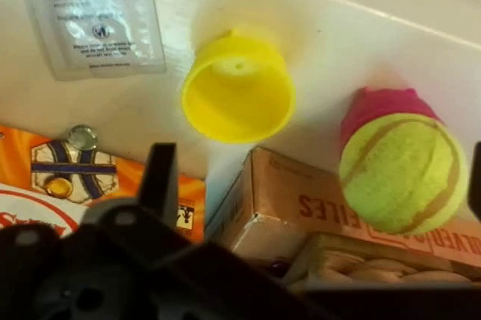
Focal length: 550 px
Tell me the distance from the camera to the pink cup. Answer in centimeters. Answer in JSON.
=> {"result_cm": 28.8}
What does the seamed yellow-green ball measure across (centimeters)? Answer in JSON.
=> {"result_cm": 5.9}
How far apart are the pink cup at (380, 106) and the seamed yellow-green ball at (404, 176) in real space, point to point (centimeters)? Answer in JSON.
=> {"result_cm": 4.5}
